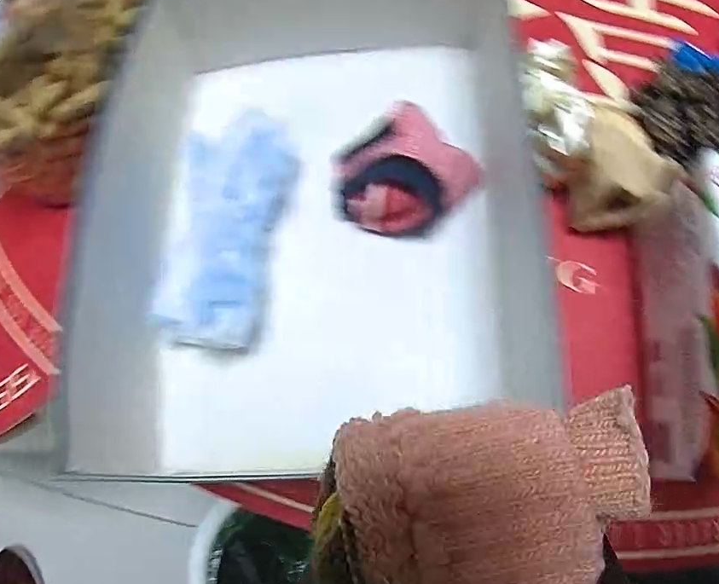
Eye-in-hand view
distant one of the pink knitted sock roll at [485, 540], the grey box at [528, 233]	the grey box
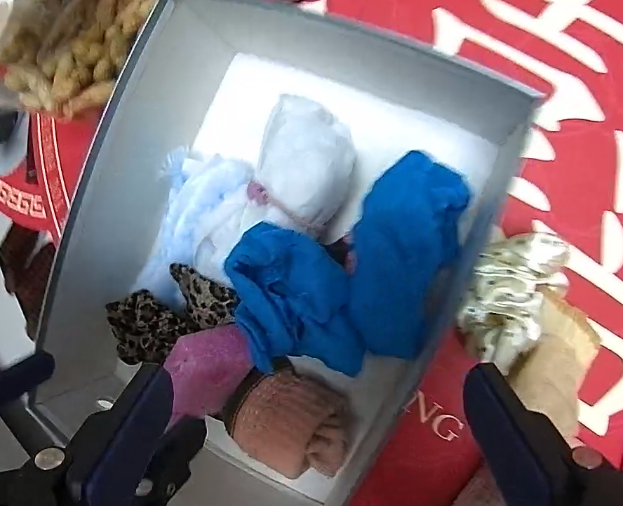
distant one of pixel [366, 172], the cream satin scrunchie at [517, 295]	pixel [366, 172]
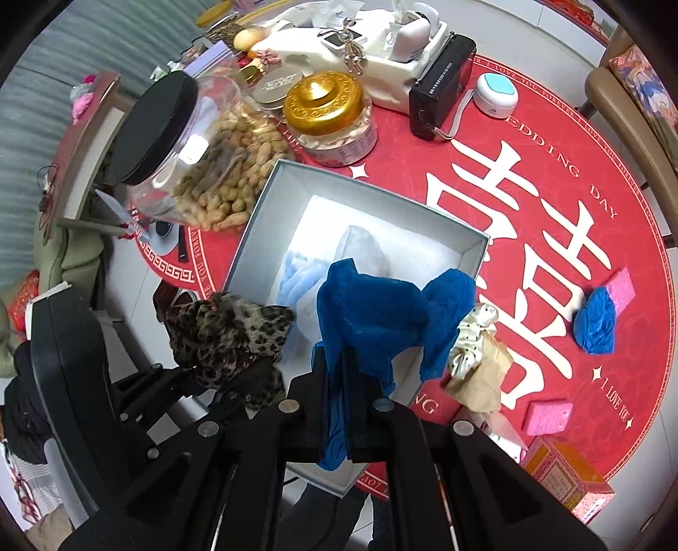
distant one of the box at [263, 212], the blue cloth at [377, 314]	the box
